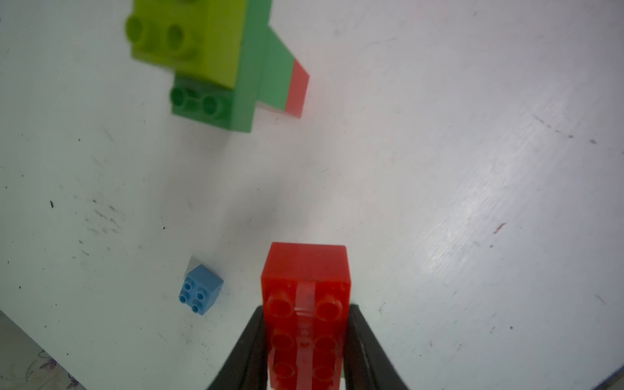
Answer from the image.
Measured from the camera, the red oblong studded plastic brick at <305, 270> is 3.2 inches away.
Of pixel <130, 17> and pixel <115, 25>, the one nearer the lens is pixel <130, 17>.
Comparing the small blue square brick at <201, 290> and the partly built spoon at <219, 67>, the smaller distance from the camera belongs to the partly built spoon.
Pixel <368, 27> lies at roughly 6.2 inches from the camera.
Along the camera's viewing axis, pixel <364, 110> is 6.6 inches out.
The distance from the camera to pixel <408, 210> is 6.8 inches.
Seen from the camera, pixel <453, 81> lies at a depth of 5.9 inches.
